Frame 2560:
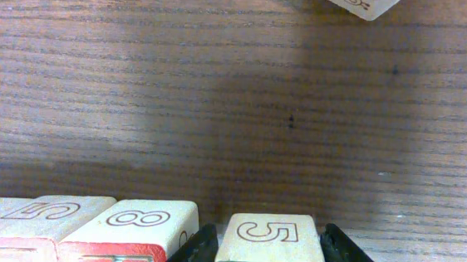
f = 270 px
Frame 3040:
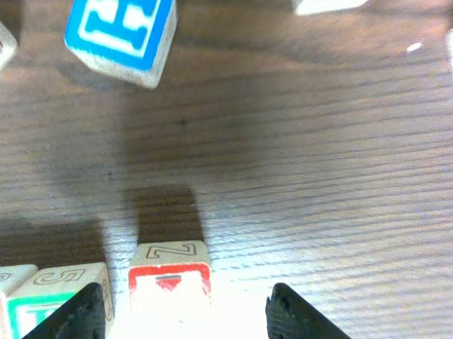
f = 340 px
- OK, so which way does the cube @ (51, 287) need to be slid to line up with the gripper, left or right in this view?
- Right.
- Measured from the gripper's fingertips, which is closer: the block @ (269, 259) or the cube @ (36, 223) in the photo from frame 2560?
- The block.
